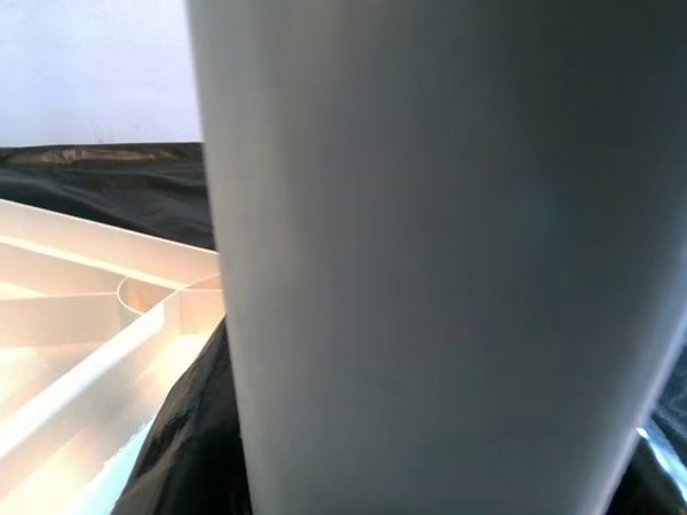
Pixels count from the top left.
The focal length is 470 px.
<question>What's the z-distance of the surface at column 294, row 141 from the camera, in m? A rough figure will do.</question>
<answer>0.05 metres</answer>
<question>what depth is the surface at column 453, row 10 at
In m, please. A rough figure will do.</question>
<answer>0.04 metres</answer>
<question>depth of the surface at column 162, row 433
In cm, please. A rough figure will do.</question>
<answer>6 centimetres</answer>
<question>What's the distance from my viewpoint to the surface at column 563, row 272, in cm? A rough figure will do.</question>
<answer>5 centimetres</answer>
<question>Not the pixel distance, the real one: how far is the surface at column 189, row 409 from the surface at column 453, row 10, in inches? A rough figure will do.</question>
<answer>2 inches</answer>
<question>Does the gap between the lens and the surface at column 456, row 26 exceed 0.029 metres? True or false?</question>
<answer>true</answer>
